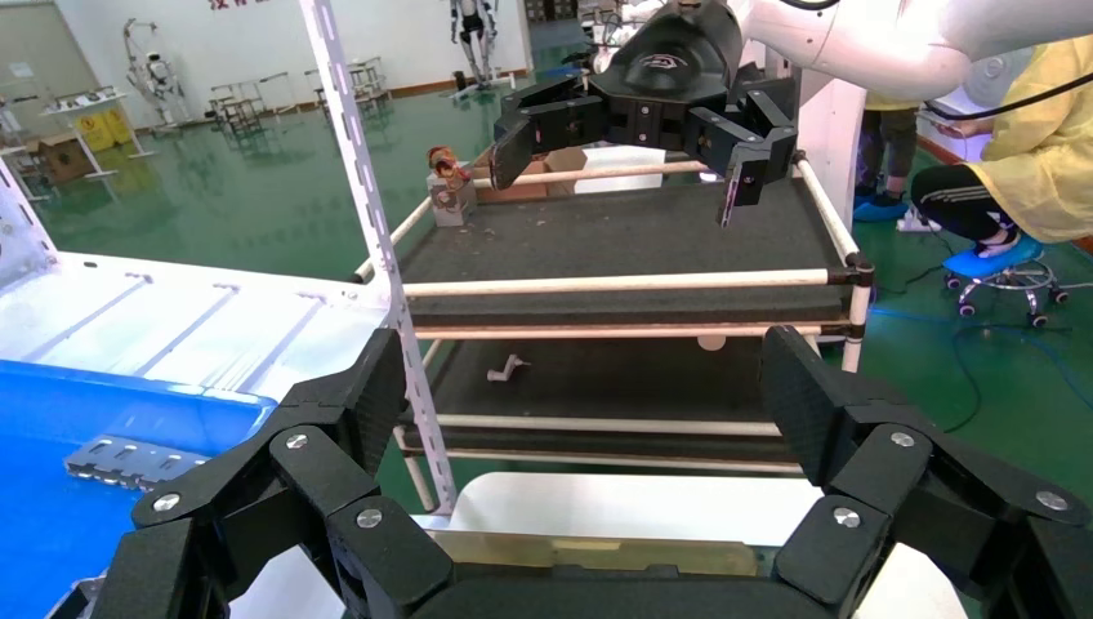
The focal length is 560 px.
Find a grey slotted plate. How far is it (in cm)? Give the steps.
Location: (123, 459)
Opposite edges: (131, 489), (141, 441)
Apparent size = sqrt((141 - 131)^2 + (489 - 441)^2) = 49 px
Physical size ≈ 3.9 cm
Depth = focal length * physical size / apparent size = 560 * 3.9 / 49 = 44.6 cm
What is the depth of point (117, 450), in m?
0.455
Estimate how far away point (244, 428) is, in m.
0.436
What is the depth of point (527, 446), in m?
1.448
